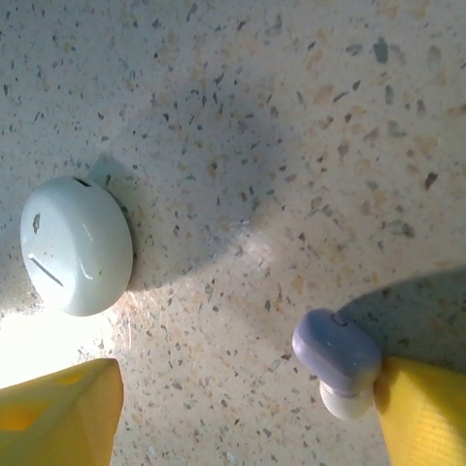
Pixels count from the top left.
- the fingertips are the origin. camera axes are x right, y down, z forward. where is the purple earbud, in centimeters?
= (2.0, -0.8, -0.9)
